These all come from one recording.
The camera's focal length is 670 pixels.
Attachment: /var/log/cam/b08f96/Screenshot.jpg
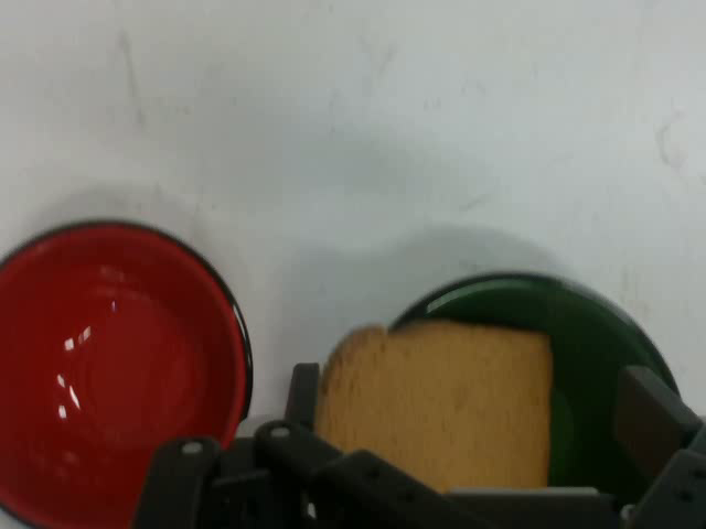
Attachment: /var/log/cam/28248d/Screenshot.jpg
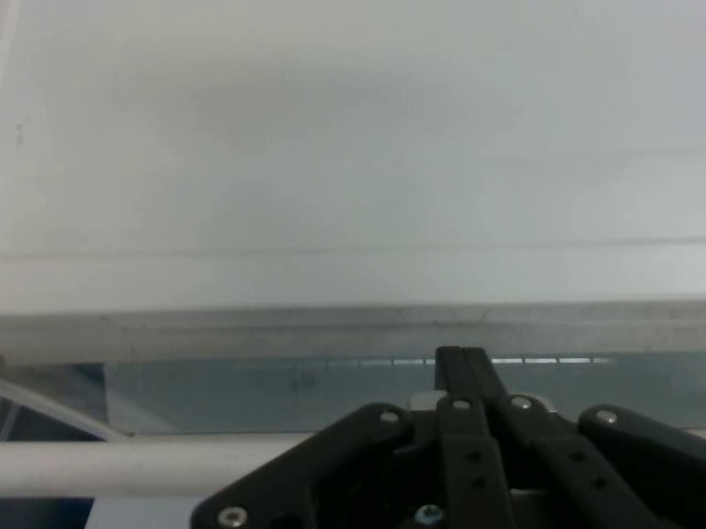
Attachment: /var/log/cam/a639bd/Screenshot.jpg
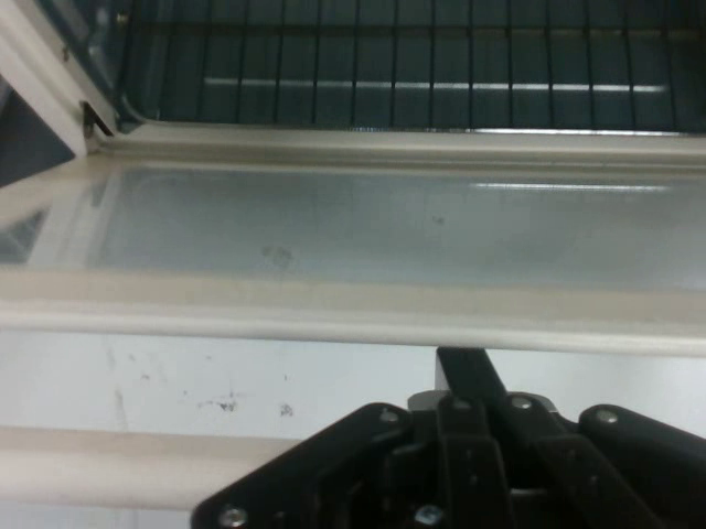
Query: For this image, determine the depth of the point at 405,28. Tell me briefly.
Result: It's 0.398 meters away.
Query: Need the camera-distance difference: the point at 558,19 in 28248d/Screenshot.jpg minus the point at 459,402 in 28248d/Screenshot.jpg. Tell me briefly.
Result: By about 0.122 meters.
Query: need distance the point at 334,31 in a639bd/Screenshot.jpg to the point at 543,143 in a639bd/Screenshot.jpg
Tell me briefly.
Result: Best guess: 0.140 meters.
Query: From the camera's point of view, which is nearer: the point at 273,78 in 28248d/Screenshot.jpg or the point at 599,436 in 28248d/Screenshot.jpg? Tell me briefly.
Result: The point at 599,436 in 28248d/Screenshot.jpg is closer to the camera.
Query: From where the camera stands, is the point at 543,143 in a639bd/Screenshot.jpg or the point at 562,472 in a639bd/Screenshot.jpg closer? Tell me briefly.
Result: The point at 562,472 in a639bd/Screenshot.jpg.
